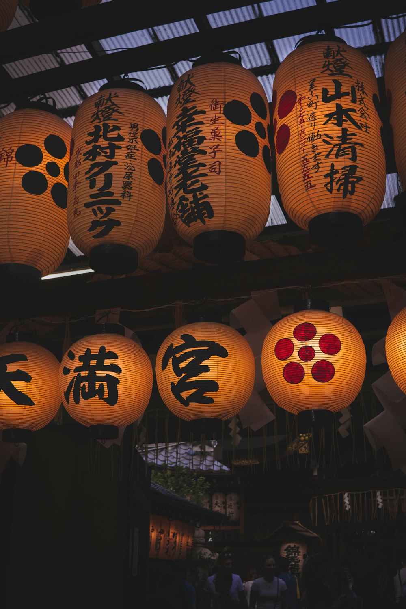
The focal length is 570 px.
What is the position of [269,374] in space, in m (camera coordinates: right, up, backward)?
(0.48, -0.51, -4.07)

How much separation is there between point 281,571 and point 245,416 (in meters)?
5.90

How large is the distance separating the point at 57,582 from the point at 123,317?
4.20 m

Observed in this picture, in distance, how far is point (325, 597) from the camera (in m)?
6.74

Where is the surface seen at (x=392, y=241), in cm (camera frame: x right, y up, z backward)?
(178, 59, -532)

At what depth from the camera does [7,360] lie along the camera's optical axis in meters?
4.52

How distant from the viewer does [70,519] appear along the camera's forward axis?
8164 mm

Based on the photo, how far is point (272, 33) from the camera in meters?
3.91

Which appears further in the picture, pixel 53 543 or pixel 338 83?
pixel 53 543

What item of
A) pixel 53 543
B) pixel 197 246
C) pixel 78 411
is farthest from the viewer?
pixel 53 543

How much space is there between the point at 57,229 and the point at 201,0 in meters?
1.78

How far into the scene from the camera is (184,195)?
137 inches

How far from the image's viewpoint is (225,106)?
3652 millimetres

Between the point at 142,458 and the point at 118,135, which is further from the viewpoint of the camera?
the point at 142,458

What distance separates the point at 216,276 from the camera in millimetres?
3898

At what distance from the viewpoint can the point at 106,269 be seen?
3.66m

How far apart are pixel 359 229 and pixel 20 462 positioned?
5.28 metres

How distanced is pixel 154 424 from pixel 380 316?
3557 mm

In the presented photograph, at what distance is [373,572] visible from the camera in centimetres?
696

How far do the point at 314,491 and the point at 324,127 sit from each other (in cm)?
1320

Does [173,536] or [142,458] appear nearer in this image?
[142,458]

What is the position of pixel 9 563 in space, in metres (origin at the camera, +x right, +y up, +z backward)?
(-2.58, -3.46, -7.58)

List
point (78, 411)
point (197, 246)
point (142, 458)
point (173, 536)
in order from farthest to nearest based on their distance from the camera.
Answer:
point (173, 536), point (142, 458), point (78, 411), point (197, 246)
